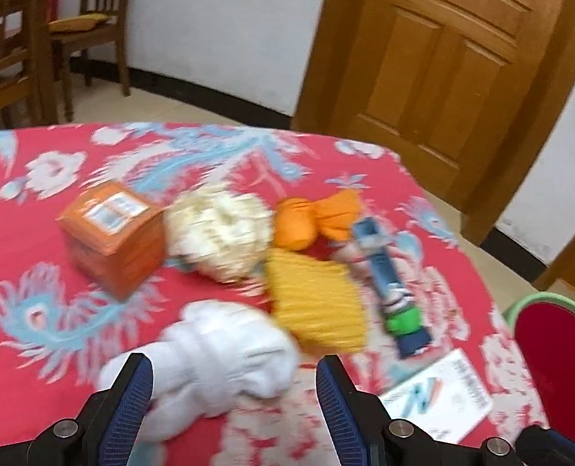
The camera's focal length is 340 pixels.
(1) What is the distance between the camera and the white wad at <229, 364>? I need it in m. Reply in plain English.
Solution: I'd estimate 0.143m.
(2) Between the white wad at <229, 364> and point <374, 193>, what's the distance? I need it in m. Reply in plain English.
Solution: I get 0.253m.
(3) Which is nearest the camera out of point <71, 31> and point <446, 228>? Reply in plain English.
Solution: Point <446, 228> is the nearer one.
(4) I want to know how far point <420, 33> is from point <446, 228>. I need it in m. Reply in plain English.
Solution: Roughly 1.274m.
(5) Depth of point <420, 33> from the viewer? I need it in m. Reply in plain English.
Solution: 1.205m, roughly.
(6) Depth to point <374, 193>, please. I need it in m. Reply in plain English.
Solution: Point <374, 193> sits about 0.346m away.
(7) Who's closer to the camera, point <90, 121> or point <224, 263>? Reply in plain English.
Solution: I'd say point <224, 263>.
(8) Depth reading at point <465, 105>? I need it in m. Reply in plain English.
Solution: 1.290m from the camera.
